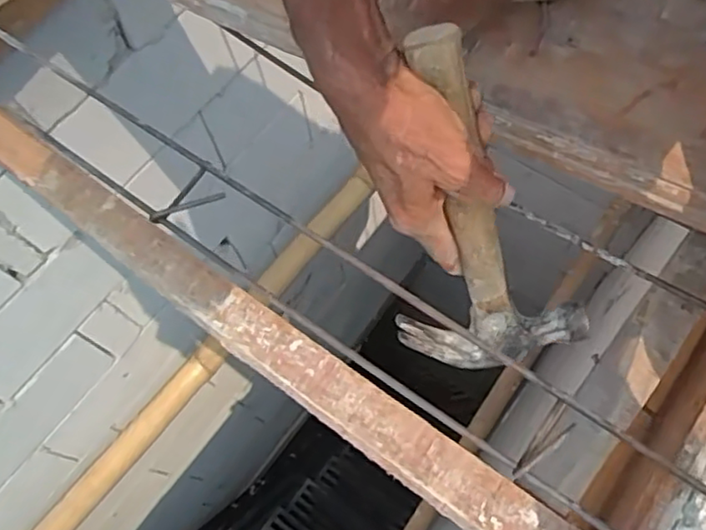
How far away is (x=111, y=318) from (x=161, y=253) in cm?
92.3

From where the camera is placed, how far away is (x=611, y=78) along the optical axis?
0.457 metres

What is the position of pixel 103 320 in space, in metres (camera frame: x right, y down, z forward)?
(-0.503, 0.110, 1.322)

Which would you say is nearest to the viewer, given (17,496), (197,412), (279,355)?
(279,355)

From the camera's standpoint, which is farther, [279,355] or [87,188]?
[87,188]

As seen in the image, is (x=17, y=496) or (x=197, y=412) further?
(x=197, y=412)

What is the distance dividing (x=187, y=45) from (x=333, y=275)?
1554 mm

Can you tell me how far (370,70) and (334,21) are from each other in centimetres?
2.9

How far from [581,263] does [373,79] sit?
1.429m

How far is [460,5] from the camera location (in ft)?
1.448

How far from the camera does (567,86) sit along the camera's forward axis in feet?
1.499

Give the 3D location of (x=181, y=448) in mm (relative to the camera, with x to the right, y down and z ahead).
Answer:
(-561, 602, 2151)

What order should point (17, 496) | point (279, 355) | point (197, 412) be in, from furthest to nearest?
point (197, 412)
point (17, 496)
point (279, 355)

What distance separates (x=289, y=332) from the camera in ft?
1.518

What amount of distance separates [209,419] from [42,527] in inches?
31.43

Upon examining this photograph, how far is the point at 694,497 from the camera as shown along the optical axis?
1.224 feet

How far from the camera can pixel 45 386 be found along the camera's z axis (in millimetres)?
1283

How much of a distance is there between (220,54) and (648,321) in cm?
91.7

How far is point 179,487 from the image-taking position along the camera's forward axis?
2.401 m

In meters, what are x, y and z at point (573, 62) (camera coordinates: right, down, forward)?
(0.162, -0.148, 0.463)

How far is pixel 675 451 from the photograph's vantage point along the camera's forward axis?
1.278 ft

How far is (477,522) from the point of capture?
1.326 feet
